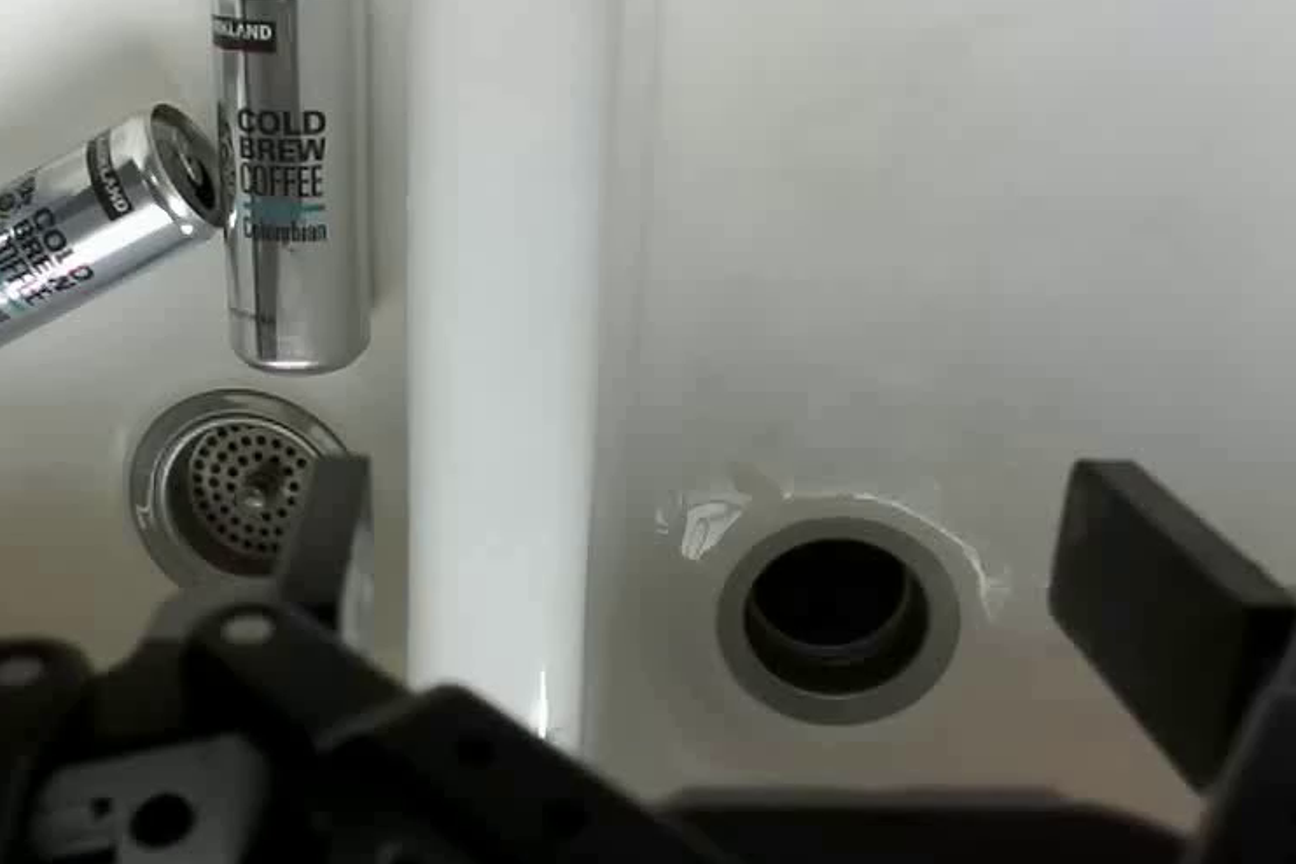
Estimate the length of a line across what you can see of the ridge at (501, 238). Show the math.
Physical size ≈ 4.9 cm
Edges: (408, 236), (599, 241)
Size in the image = sqrt((599 - 408)^2 + (241 - 236)^2) = 191 px
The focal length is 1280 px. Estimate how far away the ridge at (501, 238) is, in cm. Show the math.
Depth = focal length * physical size / size in the image = 1280 * 4.9 / 191 = 32.8 cm
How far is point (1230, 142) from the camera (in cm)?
52.7
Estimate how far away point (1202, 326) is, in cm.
55.7
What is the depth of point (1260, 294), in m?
0.548
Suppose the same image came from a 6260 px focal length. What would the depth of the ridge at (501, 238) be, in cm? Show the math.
Depth = focal length * physical size / size in the image = 6260 * 4.9 / 191 = 160.6 cm
